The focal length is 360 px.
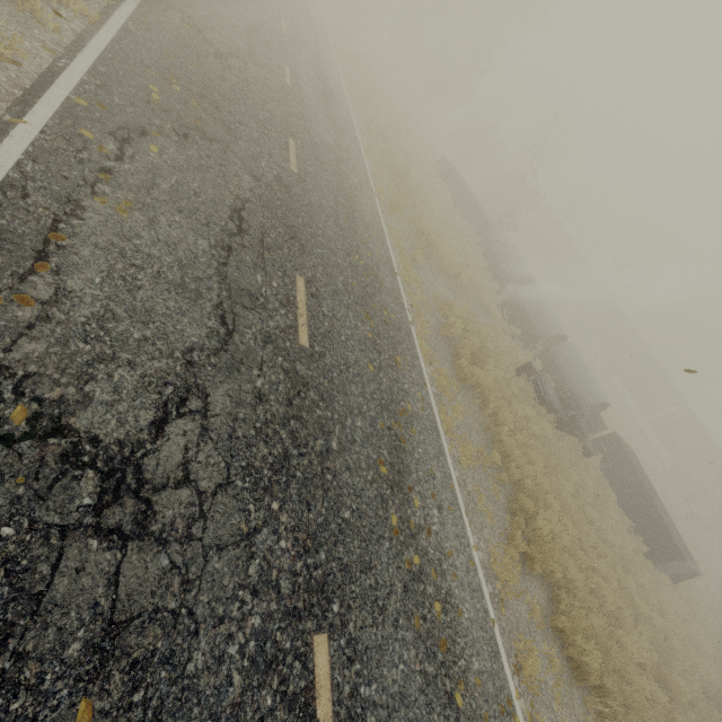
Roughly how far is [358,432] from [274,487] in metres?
1.74

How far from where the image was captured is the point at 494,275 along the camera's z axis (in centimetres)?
2166

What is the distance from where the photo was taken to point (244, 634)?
9.89ft

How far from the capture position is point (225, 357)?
14.0 feet

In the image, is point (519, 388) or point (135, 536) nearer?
point (135, 536)

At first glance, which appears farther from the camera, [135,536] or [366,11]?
[366,11]

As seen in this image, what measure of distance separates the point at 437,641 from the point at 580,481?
1115 centimetres

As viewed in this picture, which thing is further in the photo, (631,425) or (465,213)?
(631,425)

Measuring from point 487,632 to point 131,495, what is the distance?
5.40 metres

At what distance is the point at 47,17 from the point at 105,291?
4.86 m

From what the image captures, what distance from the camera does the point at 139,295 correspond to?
12.8ft

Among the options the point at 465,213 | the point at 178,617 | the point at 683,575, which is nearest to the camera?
the point at 178,617

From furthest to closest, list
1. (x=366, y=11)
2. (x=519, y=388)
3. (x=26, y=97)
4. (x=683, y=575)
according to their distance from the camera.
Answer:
(x=366, y=11), (x=683, y=575), (x=519, y=388), (x=26, y=97)

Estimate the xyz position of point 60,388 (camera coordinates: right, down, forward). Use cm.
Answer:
(-248, 23, 298)

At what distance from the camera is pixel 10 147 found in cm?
376

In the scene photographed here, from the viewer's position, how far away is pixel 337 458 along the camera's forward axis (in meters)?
4.78

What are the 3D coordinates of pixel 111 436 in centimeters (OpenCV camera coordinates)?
(-212, 64, 306)

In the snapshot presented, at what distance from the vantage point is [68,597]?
242 centimetres

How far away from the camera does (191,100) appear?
6602 mm

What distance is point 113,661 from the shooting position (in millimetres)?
2410
